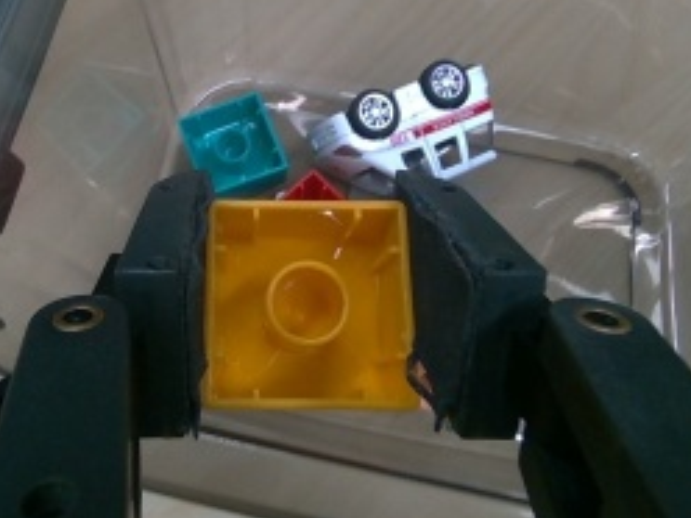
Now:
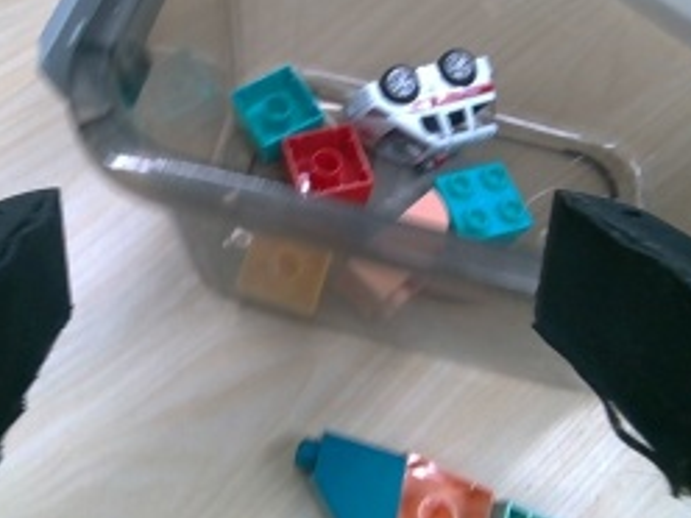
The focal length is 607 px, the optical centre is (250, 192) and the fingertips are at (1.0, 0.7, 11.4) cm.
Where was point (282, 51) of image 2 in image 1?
[231, 55]
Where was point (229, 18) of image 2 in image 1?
[151, 19]
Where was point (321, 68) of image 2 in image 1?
[281, 72]
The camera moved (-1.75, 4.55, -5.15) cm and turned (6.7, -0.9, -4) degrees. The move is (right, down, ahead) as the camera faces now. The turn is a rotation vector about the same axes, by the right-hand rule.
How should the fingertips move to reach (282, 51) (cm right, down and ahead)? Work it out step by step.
Match in image 1: (231, 55)
Lens distortion: small
Corrected for the turn = (231, 55) rotated by (-6.7, 0.9, 4) degrees = (248, 127)
Shift in y = 127 − 51 = 76 px
Pixels from centre = 127 − 192 = -65 px
Depth = (focal length × move down − pixels from centre × move ahead) ÷ shift = (607 × 4.55 − (-65) × (-5.15)) ÷ 76 = (2761.85 − 334.75) ÷ 76 = 2427.1 ÷ 76 = 31.9 cm
Right of the camera = (x − centre x) × depth ÷ focal length = (282 − 250) × 31.9 ÷ 607 = 1.7 cm
Down from the camera = (y − centre y) × depth ÷ focal length = (51 − 192) × 31.9 ÷ 607 = -7.4 cm
Offset = (right, down, depth) − fingertips = (1.7, -7.4, 31.9) − (1.0, 0.7, 11.4) = (0.7, -8.1, 20.5) cm
Would closing now pinch that exact spot? no
